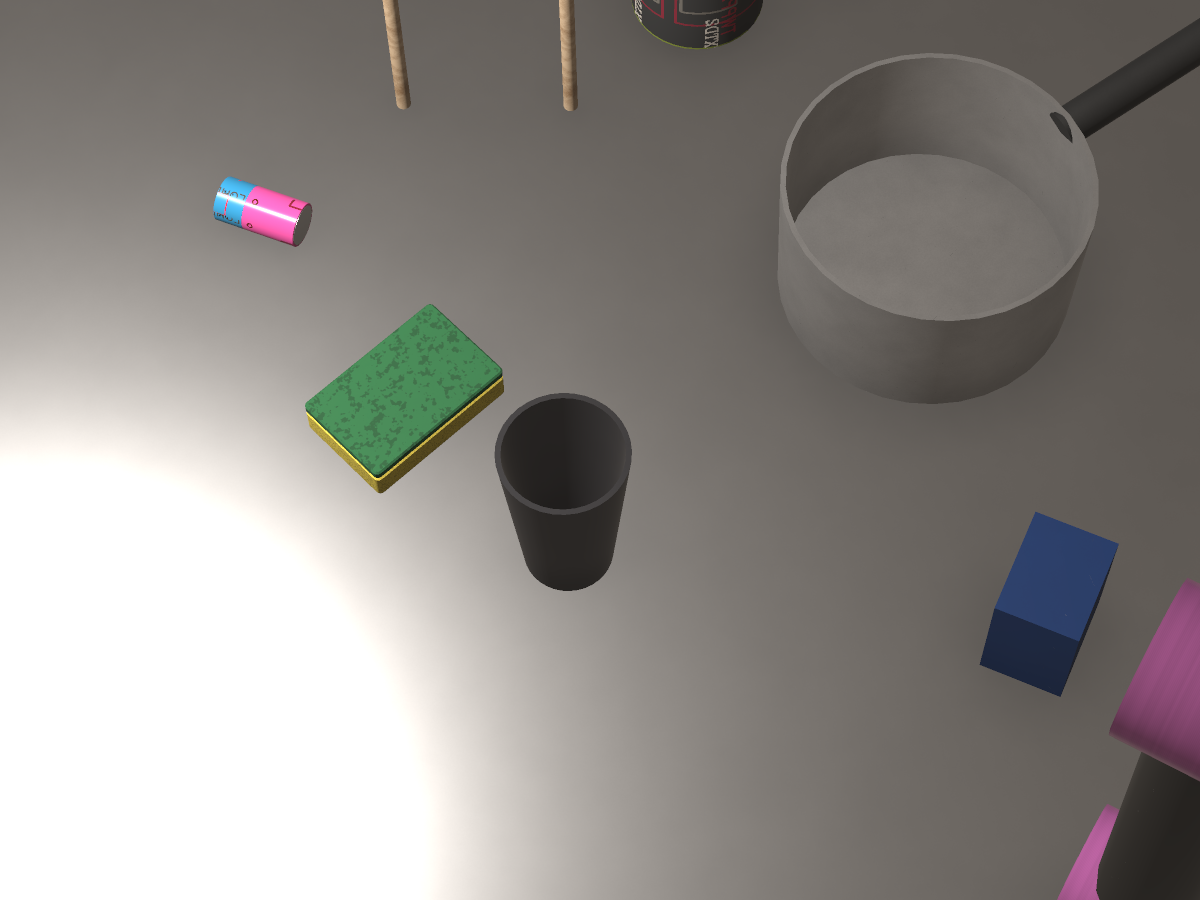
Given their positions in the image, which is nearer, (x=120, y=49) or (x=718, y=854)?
(x=718, y=854)

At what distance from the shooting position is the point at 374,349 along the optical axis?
1.550 meters

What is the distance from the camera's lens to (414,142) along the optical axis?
1.643 m

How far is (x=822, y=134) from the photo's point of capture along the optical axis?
1.570 meters

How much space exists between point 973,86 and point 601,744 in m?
0.421

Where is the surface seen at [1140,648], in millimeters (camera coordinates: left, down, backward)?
(-284, 104, -1489)

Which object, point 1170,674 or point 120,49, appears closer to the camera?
point 1170,674

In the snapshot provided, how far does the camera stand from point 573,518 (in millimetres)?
1410

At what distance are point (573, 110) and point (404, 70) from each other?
10.3cm

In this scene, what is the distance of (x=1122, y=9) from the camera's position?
168.0 cm

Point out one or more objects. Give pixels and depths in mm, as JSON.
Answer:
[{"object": "pot", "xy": [945, 217], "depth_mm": 1609}, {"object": "block", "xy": [1047, 603], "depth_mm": 1423}]

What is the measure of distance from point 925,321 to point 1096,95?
0.558 ft

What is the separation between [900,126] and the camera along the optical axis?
1.605 m

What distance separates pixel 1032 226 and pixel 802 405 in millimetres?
175

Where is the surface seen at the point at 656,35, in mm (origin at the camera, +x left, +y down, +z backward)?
(-33, -244, -1666)

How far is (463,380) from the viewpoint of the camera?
5.054 ft

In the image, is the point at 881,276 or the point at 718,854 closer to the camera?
the point at 718,854

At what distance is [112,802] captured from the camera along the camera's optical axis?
145.7 cm
